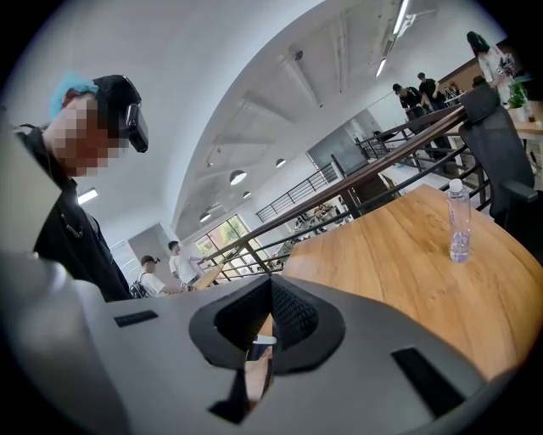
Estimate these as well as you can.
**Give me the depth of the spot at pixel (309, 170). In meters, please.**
Around 5.909 meters.

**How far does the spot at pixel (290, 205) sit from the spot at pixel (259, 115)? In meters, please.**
Around 4.717 meters.

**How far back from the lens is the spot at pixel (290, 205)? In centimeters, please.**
Around 709.4 centimeters.

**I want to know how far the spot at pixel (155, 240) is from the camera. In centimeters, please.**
Around 238.4 centimeters.

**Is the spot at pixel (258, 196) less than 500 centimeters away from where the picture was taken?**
No.

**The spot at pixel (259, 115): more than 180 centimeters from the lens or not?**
Yes.

